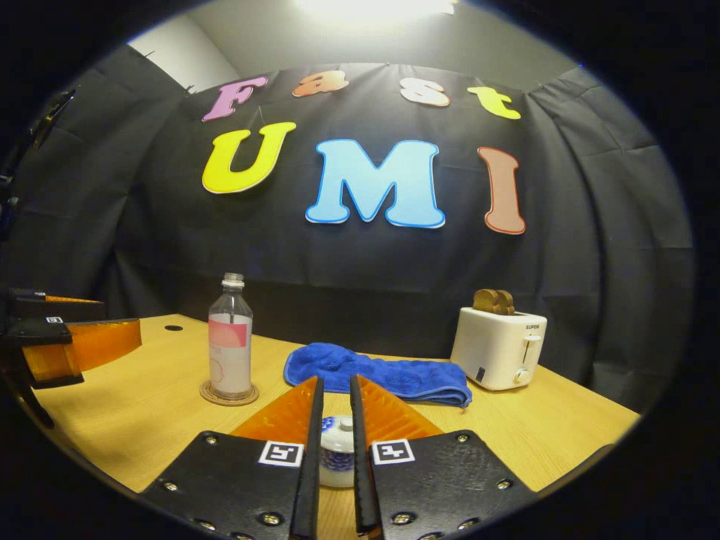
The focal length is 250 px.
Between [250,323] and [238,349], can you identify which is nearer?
[238,349]

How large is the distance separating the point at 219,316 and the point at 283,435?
8.58 inches

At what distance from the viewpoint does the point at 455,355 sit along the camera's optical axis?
495 millimetres

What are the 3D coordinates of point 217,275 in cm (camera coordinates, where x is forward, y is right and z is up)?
(61.3, -42.1, -1.6)

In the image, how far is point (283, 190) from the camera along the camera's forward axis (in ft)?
2.052

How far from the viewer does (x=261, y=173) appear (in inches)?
24.23

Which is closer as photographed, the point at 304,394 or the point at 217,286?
the point at 304,394

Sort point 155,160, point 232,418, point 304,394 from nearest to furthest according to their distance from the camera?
point 304,394 → point 232,418 → point 155,160

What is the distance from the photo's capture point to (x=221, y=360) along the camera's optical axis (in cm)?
23.4

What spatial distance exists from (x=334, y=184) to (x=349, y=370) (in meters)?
0.527

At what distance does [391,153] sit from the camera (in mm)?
634

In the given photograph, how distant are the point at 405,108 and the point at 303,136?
395 mm

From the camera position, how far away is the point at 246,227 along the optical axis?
2.034ft

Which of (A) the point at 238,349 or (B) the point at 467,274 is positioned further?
(B) the point at 467,274

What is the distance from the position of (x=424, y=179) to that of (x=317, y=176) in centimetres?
30.6

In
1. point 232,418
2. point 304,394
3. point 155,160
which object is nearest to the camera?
point 304,394

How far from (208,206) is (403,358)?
77.2 centimetres

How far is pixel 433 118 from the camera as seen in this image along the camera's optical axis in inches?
26.15

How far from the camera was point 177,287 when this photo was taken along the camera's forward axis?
1.972 feet

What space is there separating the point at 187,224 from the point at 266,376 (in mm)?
604

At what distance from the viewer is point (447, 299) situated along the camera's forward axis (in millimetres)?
588

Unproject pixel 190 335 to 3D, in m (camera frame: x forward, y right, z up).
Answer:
(0.476, -0.432, -0.191)

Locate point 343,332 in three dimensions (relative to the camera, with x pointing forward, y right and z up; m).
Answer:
(0.593, -0.041, -0.183)
